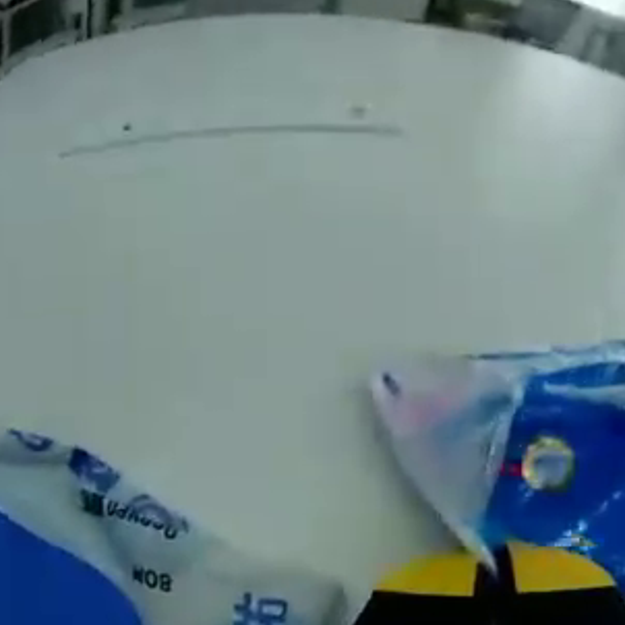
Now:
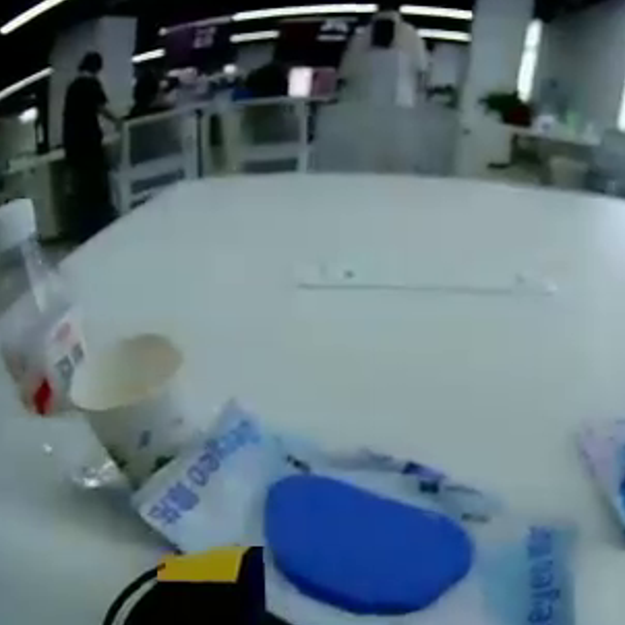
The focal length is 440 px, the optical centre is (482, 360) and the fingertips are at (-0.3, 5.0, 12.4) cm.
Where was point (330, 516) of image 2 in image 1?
out of view
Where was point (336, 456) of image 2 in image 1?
out of view
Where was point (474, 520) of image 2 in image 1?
[151, 583]
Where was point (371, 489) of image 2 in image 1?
[25, 517]
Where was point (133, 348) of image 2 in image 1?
out of view
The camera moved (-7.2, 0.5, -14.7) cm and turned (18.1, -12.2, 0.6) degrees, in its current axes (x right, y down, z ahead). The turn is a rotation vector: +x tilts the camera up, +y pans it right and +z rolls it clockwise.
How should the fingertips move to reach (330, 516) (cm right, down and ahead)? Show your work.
In image 1: out of view, so can't triangulate
Estimated depth ≈ 20.0 cm
Right of the camera ≈ -7.6 cm
Down from the camera ≈ 7.7 cm
From the fingertips = (right, down, depth) - fingertips = (-7.6, 7.7, 20.0) - (-0.3, 5.0, 12.4) = (-7.3, 2.7, 7.6) cm
If I closed now, would that point be between the fingertips? no
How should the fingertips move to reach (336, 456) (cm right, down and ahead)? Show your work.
In image 1: out of view, so can't triangulate
Estimated depth ≈ 24.6 cm
Right of the camera ≈ -8.7 cm
Down from the camera ≈ 5.7 cm
From the fingertips = (right, down, depth) - fingertips = (-8.7, 5.7, 24.6) - (-0.3, 5.0, 12.4) = (-8.4, 0.7, 12.2) cm
If I closed now, would that point be between the fingertips? no
